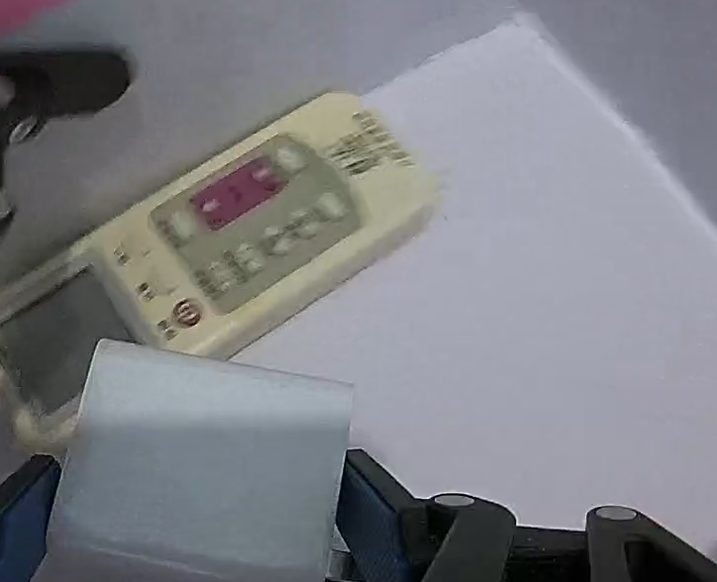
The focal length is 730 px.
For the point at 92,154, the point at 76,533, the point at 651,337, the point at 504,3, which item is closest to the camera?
the point at 76,533

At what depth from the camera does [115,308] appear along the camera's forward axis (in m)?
0.207

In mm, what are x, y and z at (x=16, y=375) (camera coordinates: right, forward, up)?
(-97, 195, -24)

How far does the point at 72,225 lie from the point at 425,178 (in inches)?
4.32

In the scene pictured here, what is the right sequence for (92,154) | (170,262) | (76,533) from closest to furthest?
(76,533), (92,154), (170,262)

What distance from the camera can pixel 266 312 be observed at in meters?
0.214

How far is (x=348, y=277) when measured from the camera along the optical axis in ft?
0.765

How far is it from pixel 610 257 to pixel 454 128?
7.3 cm

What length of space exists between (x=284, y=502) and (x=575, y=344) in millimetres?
144

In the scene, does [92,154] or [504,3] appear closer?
[92,154]

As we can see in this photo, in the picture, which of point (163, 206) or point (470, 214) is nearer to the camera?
point (163, 206)

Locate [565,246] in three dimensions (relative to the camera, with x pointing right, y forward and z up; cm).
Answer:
(7.3, 25.3, 1.5)

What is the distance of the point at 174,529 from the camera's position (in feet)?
0.392

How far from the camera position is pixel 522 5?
10.95 inches

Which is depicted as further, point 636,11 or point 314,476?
point 636,11

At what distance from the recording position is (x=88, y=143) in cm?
18.5

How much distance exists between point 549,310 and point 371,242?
2.66 inches

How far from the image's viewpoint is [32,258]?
8.10 inches

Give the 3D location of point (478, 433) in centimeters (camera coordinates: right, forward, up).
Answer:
(3.8, 22.6, -4.3)

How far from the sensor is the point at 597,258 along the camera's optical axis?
252mm

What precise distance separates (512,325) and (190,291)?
0.343ft

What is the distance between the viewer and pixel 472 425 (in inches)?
8.95

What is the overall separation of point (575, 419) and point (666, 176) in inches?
3.97
